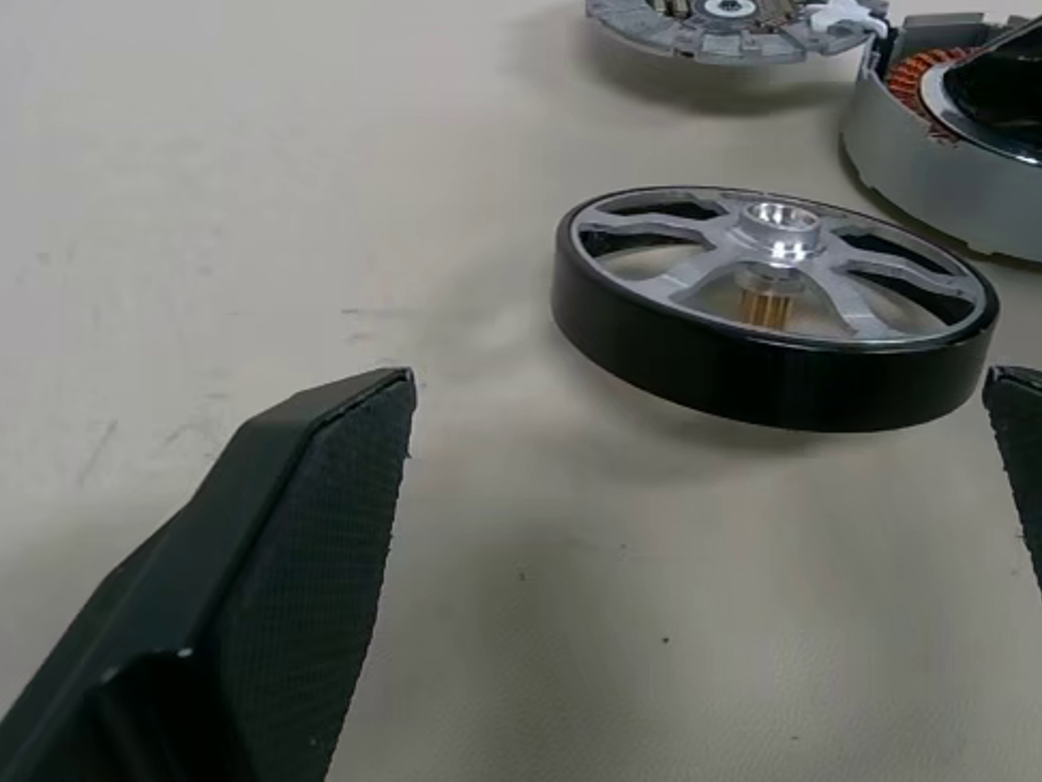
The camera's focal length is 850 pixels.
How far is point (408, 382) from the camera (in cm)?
10.3
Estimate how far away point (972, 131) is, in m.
0.198
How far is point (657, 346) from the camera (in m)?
0.130
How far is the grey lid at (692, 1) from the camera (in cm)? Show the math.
Actual size ≈ 8.7 cm
Opposite edges: (586, 1), (882, 1)
Size in pixels = 882 - 586 = 296 px
Distance from the camera = focal length · actual size / size in pixels = 850 · 8.7 / 296 = 25.0 cm
